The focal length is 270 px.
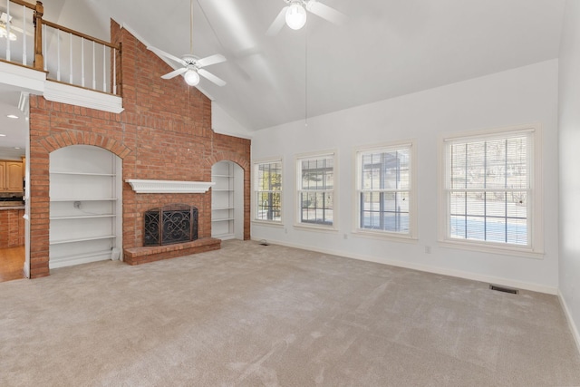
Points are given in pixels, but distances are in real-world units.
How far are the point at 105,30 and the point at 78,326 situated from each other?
224 inches

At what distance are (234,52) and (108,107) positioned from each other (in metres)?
2.44

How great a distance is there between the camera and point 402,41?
3.73 meters

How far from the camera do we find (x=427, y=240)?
14.3 feet

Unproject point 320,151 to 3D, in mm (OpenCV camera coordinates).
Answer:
(646, -887, 5734)

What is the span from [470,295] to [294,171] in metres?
4.02

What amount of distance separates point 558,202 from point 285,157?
15.5ft

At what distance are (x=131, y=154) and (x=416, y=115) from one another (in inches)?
202

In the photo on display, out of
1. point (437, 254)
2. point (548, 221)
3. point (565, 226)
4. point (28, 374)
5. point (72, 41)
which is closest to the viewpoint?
point (28, 374)

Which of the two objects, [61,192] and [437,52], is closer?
[437,52]

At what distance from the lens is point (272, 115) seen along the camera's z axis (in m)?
6.25

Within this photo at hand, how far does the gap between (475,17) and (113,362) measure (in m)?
4.99

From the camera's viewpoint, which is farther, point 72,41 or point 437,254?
point 72,41

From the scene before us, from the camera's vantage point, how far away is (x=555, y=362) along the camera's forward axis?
2.04 m

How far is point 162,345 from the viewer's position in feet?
7.31

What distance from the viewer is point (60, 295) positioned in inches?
131

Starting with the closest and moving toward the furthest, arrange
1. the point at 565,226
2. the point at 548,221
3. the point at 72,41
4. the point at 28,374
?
the point at 28,374
the point at 565,226
the point at 548,221
the point at 72,41

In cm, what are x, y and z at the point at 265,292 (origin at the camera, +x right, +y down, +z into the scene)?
(-32, 126, 344)

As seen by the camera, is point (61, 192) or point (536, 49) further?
point (61, 192)

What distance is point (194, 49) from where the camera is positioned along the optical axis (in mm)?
5137

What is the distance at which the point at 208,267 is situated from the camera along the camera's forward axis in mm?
4520

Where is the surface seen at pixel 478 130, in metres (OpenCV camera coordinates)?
(2.71, -0.90, 3.87)

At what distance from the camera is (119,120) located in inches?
193
